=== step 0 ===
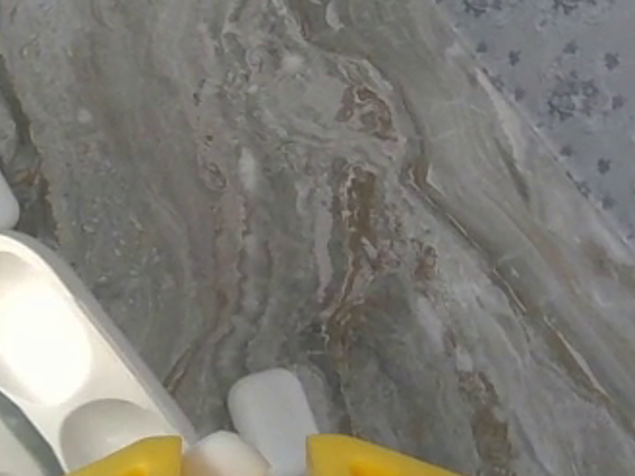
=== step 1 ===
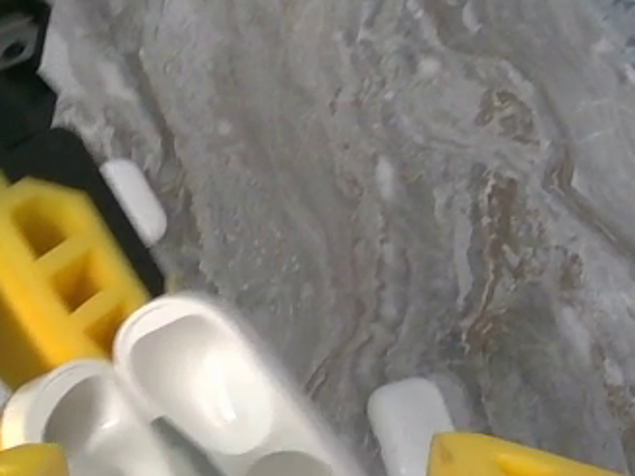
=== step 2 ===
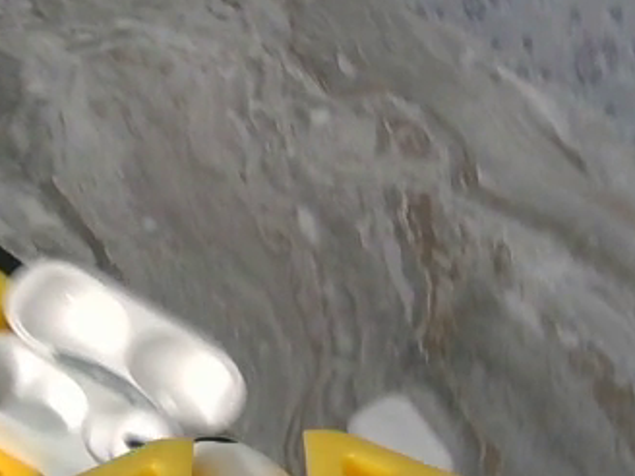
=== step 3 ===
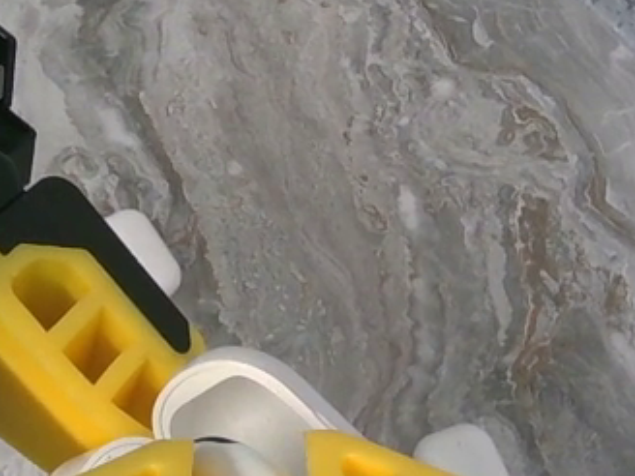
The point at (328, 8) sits 57 cm from the camera.
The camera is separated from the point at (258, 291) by 44 cm.
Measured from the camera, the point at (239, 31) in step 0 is 57 cm away.
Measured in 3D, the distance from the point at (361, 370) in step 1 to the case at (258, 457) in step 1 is 34 cm.
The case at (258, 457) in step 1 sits 12 cm from the camera.
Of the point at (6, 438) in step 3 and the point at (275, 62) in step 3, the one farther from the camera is the point at (275, 62) in step 3.
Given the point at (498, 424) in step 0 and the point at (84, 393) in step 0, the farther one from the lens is the point at (498, 424) in step 0.
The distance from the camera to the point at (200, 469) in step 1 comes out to 12 cm.
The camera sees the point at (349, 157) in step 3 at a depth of 51 cm.
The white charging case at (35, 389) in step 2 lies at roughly 17 cm from the camera.
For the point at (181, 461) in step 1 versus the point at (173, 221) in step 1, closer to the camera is the point at (181, 461) in step 1.
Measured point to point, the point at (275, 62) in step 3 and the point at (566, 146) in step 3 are 21 cm apart.
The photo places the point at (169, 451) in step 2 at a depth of 9 cm.
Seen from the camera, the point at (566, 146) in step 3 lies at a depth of 55 cm.
